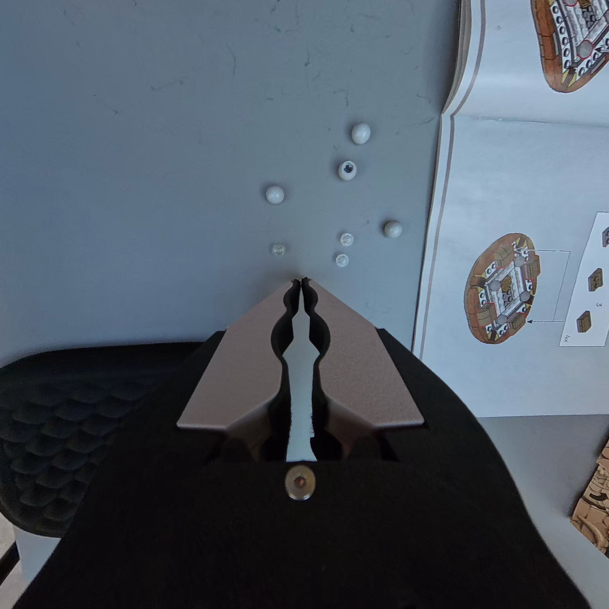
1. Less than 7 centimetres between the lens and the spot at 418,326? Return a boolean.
False
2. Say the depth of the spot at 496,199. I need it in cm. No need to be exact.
16 centimetres.
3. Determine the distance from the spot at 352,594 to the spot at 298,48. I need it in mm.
201 millimetres.
